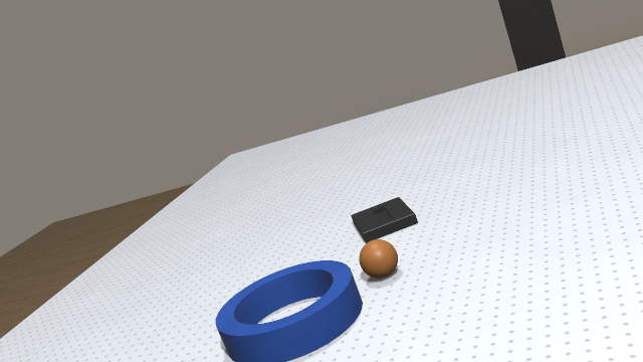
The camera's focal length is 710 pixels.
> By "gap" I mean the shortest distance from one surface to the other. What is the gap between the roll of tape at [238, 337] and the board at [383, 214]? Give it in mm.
77
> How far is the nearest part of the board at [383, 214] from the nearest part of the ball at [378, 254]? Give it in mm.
67
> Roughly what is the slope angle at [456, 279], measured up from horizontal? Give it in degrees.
0
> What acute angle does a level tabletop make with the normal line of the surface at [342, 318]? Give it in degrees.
0
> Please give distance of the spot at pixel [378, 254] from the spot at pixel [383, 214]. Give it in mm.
136
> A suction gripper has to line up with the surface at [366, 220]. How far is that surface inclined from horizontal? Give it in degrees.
0
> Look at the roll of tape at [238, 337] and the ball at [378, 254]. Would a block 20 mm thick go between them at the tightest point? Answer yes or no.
no
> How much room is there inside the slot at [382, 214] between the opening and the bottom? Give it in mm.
4
